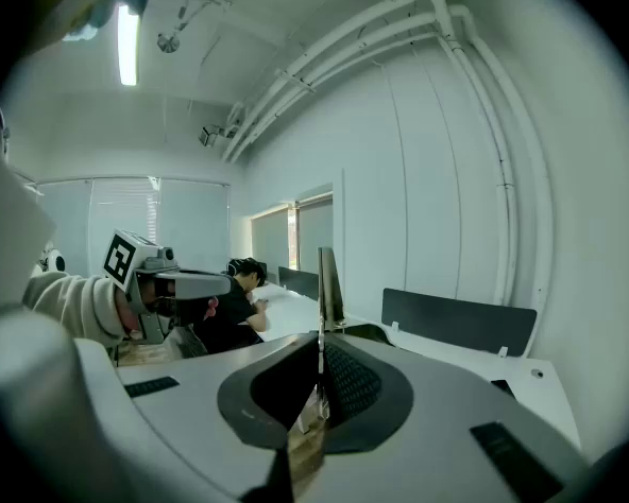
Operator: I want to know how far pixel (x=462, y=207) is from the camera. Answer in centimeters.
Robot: 64.6 cm
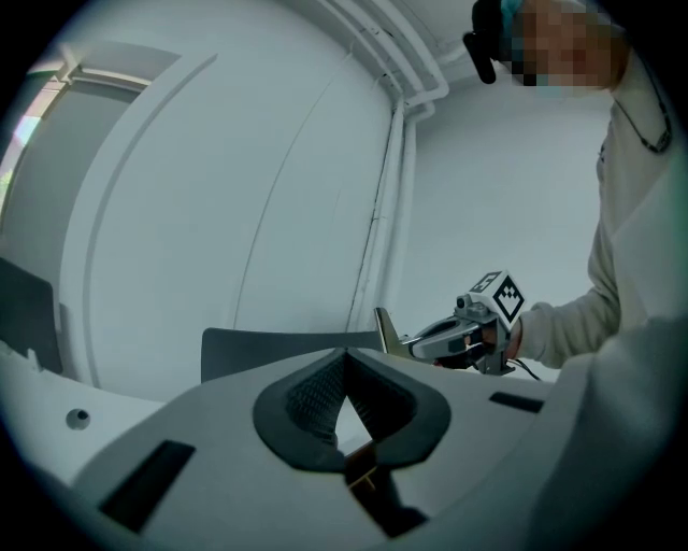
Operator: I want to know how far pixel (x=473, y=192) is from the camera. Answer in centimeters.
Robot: 88.4 cm
